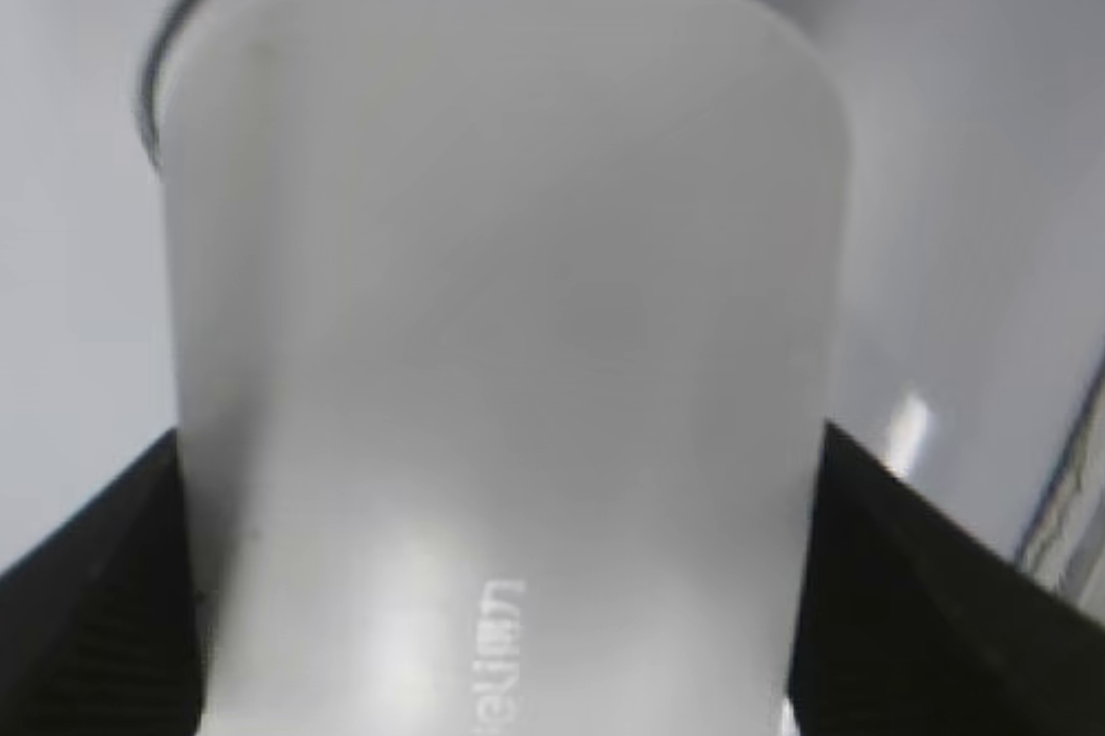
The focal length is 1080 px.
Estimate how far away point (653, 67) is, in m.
0.090
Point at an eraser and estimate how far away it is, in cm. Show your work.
Location: (502, 398)
Edge pixels: (180, 406), (823, 406)
Apparent size = 823 - 180 = 643 px
Physical size ≈ 5.9 cm
Distance = focal length × physical size / apparent size = 1080 × 5.9 / 643 = 9.9 cm
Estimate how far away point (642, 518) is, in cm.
10.2
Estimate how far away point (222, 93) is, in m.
0.090
